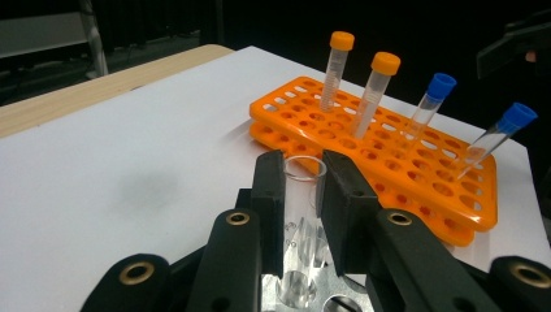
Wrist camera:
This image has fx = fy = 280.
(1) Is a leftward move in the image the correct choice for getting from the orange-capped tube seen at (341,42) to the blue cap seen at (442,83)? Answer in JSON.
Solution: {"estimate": "no"}
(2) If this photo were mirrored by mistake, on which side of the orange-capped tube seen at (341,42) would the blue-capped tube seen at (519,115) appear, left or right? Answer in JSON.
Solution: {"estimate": "left"}
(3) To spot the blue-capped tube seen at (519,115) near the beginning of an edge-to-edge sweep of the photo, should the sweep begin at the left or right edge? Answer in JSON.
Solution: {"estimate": "right"}
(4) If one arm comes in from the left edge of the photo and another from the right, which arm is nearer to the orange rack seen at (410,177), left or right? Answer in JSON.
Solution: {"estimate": "right"}
